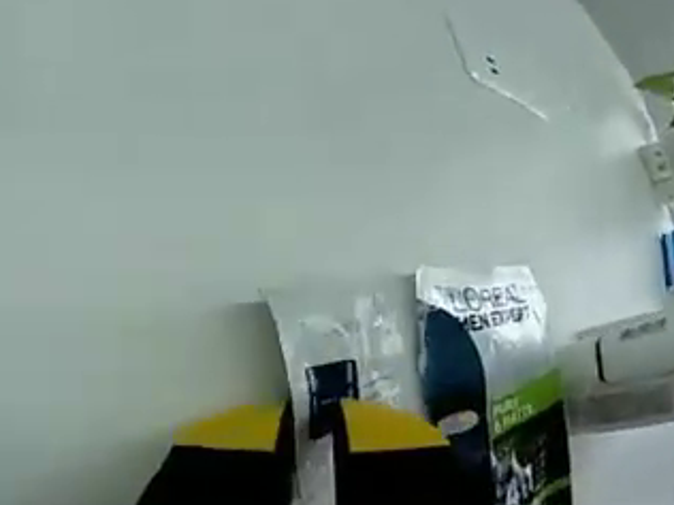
Q1. Say the depth of the surface at 75,339. Report lengths in cm.
A1. 9.6 centimetres.

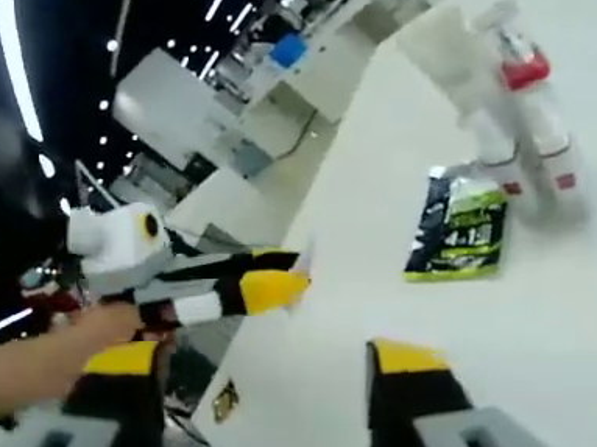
Q2. Say the depth of the surface at 518,140. Report lengths in cm.
A2. 19.4 centimetres.

